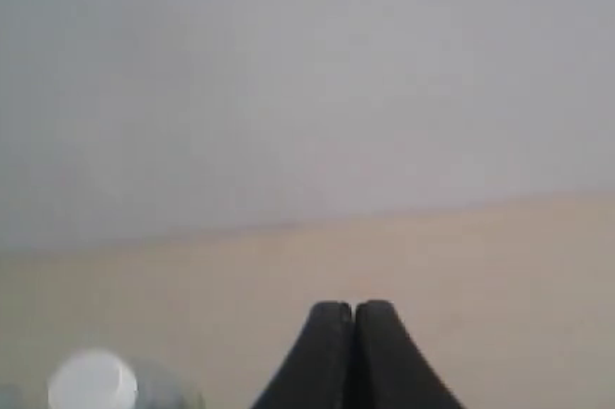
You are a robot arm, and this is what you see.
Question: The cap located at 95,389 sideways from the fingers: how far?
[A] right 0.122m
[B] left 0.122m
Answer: [B] left 0.122m

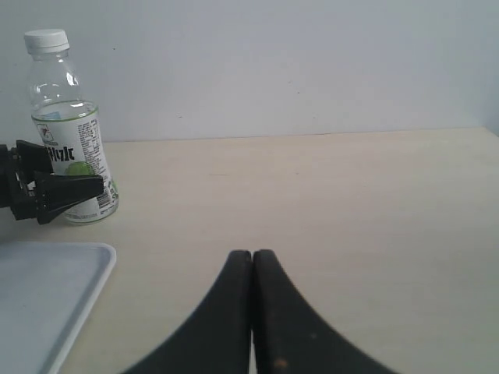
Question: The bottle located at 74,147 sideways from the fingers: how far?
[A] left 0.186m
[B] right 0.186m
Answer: [A] left 0.186m

